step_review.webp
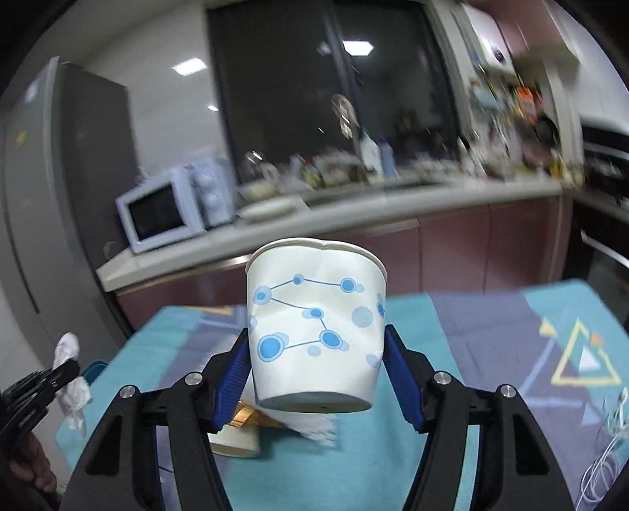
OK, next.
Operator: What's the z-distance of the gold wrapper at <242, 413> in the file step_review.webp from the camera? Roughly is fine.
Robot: Roughly 188 millimeters.
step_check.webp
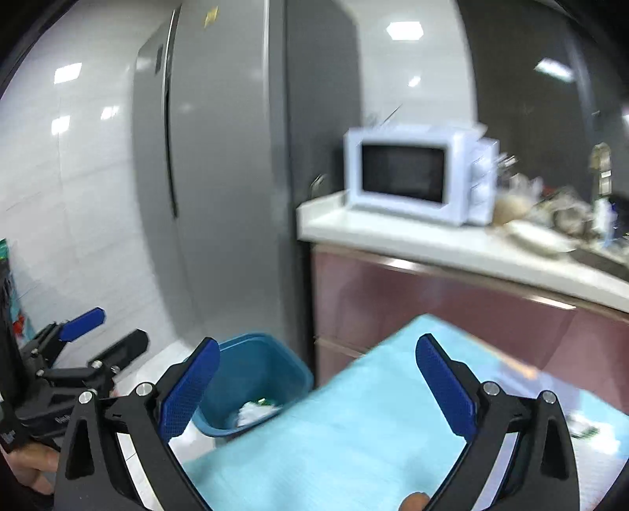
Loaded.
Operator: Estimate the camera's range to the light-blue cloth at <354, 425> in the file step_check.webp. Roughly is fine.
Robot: Roughly 226 millimeters.
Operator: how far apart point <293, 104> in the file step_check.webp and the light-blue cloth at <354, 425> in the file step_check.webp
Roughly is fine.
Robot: Roughly 661 millimeters.
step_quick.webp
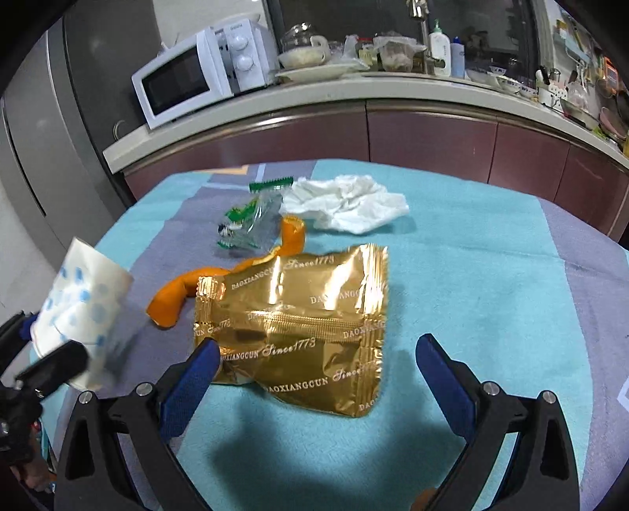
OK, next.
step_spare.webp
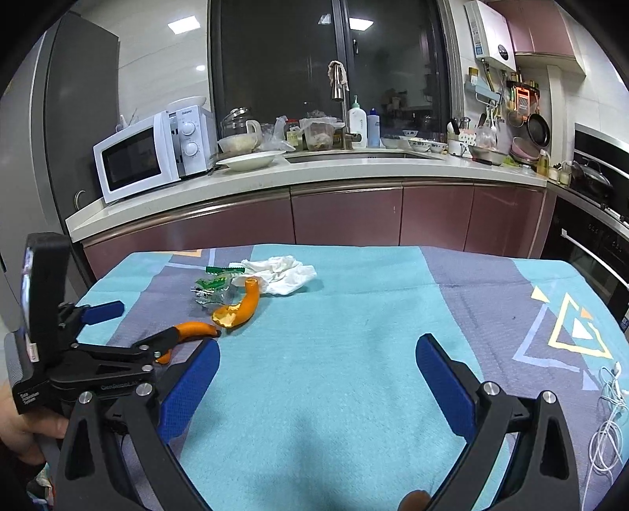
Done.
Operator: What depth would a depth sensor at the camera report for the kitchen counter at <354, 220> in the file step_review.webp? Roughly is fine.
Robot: Roughly 651 millimeters.
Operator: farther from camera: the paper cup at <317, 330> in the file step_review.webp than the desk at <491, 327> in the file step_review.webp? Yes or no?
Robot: No.
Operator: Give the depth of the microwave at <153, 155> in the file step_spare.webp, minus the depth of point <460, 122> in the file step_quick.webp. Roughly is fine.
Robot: 174 millimeters.
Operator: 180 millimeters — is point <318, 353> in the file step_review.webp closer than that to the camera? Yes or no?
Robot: Yes.
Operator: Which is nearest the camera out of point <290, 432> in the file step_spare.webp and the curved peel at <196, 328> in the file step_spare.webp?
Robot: Point <290, 432> in the file step_spare.webp.
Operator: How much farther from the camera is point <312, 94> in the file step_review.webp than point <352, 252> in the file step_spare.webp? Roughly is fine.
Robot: 690 millimeters.
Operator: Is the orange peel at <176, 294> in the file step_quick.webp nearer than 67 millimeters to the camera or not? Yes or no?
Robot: No.
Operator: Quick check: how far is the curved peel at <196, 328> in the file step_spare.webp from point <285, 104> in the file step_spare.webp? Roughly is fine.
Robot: Roughly 1200 millimeters.
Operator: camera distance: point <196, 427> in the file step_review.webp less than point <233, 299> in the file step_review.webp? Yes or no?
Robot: Yes.
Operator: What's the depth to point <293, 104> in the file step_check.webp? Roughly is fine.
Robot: Roughly 501 millimeters.
